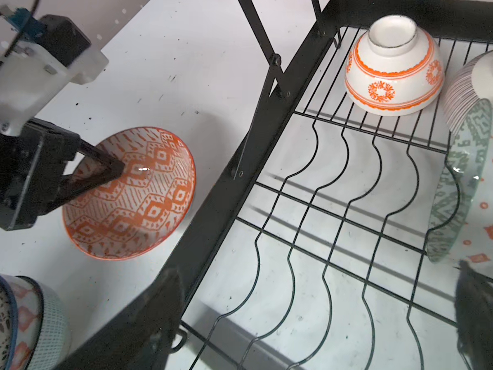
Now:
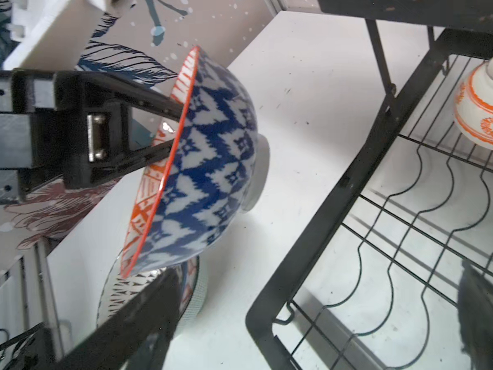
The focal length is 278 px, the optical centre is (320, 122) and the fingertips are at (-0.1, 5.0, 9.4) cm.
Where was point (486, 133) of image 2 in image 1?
[374, 99]
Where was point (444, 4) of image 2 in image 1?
out of view
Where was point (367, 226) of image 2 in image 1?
[265, 214]
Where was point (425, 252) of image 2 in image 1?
[325, 229]
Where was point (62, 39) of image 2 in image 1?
out of view
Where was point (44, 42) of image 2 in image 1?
out of view
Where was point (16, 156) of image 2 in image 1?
out of view
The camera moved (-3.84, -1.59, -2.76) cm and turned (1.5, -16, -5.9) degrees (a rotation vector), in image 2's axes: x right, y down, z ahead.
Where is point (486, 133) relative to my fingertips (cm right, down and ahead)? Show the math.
In image 1: (374, 99)
Lens distortion: small
Corrected for the turn = (374, 99) rotated by (-1.5, 16, 5.9) degrees = (463, 115)
Shift in x = 463 - 486 = -23 px
Pixels from centre = 463 - 320 = 143 px
Depth = (focal length * move right - pixels from centre * move ahead) / shift = (278 * (-3.84) - 143 * (-2.76)) / (-23) = (-1067.52 - (-394.68)) / (-23) = -672.84 / (-23) = 29.3 cm
Right of the camera = (x - centre x) * depth / focal length = (486 - 320) * 29.3 / 278 = 17.5 cm
Down from the camera = (y - centre y) * depth / focal length = (133 - 122) * 29.3 / 278 = 1.2 cm
Offset = (right, down, depth) - fingertips = (17.5, 1.2, 29.3) - (-0.1, 5.0, 9.4) = (17.6, -3.8, 19.9) cm
Between the fingers? no
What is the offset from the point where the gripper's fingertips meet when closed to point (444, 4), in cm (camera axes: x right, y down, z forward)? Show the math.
In image 1: out of view, so can't triangulate
Estimated depth ~ 12.4 cm
Right of the camera ~ 5.6 cm
Down from the camera ~ -4.9 cm
Offset = (right, down, depth) - fingertips = (5.6, -4.9, 12.4) - (-0.1, 5.0, 9.4) = (5.7, -9.9, 3.0) cm
Between the fingers? no
